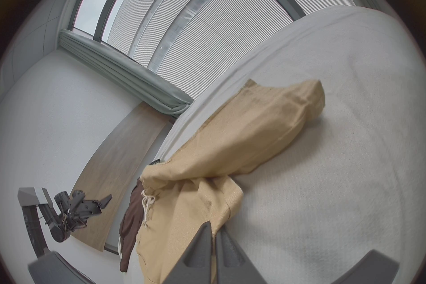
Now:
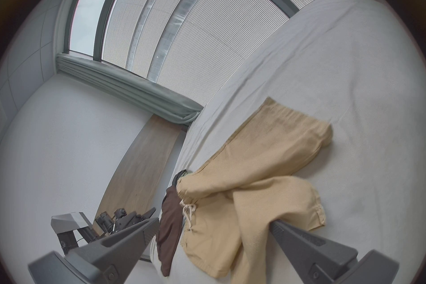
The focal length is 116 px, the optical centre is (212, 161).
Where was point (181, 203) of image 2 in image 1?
[143, 193]
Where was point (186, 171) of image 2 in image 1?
[159, 161]
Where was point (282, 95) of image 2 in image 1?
[265, 77]
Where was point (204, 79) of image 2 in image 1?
[198, 71]
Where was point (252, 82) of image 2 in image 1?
[240, 72]
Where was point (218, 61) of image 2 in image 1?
[215, 55]
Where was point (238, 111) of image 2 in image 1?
[220, 98]
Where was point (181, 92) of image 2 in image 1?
[173, 82]
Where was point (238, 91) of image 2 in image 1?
[225, 81]
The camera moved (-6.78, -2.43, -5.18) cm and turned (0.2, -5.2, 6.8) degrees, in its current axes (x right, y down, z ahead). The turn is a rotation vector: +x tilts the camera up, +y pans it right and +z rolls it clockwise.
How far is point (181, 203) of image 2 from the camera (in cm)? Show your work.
Match in image 1: (143, 193)
Lens distortion: too large to triangulate
Estimated depth: about 40.8 cm
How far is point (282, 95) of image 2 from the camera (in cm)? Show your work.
Match in image 1: (265, 77)
Lens distortion: too large to triangulate
Estimated depth: about 24.3 cm
